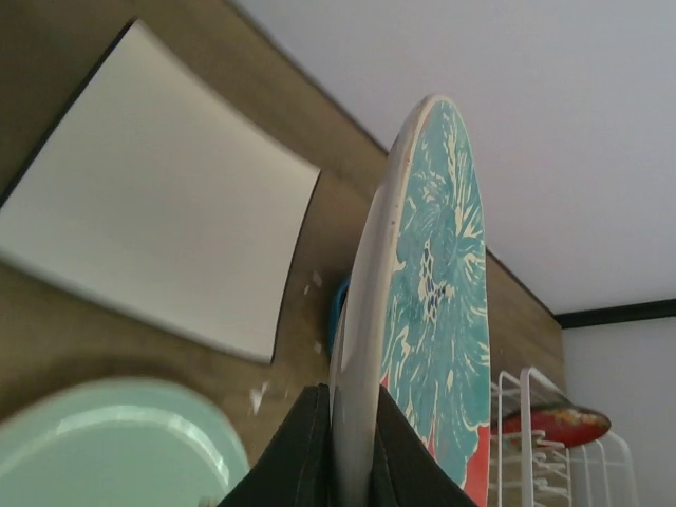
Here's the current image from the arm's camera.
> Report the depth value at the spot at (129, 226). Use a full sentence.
From the lens, the spot at (129, 226) is about 312mm away.
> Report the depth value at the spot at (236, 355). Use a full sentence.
From the lens, the spot at (236, 355) is about 352mm away.
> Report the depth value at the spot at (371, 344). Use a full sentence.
From the lens, the spot at (371, 344) is about 73mm away.
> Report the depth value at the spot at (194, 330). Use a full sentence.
From the lens, the spot at (194, 330) is about 330mm away.
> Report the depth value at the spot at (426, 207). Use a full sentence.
From the lens, the spot at (426, 207) is about 162mm away.
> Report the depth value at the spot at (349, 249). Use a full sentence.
From the lens, the spot at (349, 249) is about 491mm away.
